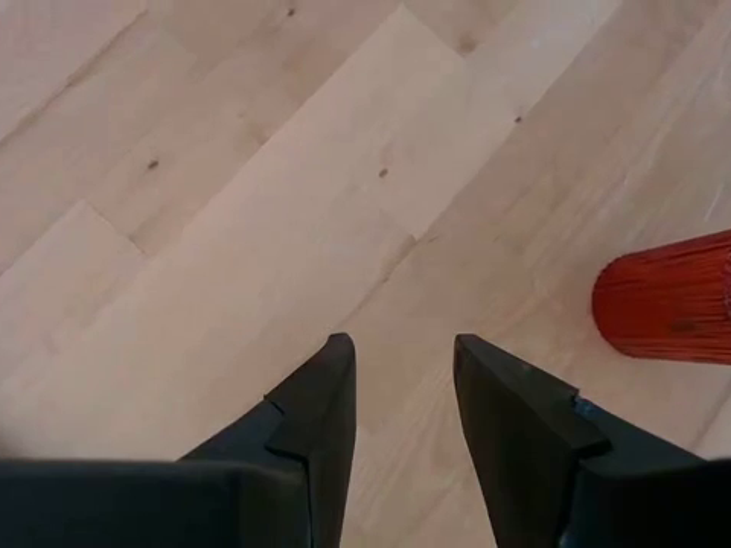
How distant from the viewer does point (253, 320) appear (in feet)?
0.81

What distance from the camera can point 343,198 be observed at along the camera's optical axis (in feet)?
0.86

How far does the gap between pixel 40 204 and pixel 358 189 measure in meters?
0.16

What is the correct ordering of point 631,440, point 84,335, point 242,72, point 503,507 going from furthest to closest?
point 242,72
point 84,335
point 503,507
point 631,440

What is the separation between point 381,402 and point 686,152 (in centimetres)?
23.4

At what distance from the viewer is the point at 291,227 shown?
0.26 meters

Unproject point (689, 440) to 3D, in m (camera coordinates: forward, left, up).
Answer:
(0.275, -0.181, -0.093)

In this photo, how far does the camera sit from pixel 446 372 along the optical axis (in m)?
0.26

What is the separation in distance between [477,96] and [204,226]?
0.17 m

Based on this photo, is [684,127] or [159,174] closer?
[159,174]

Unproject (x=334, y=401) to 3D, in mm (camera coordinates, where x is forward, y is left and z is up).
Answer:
(76, 5, -20)

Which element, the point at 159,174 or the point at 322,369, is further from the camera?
the point at 159,174

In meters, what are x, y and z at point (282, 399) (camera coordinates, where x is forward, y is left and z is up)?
(0.075, 0.013, -0.019)

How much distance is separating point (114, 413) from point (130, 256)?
7.6cm

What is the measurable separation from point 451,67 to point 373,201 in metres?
0.09

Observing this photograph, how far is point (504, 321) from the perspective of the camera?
10.52 inches

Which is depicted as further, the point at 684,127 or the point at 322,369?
the point at 684,127

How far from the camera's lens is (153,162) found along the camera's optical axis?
0.819ft

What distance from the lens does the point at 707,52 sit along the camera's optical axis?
30.8cm

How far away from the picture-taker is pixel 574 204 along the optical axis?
0.28m

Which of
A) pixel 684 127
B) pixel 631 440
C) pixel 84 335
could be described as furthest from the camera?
pixel 684 127

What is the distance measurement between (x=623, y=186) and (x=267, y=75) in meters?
0.21

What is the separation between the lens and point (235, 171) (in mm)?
255
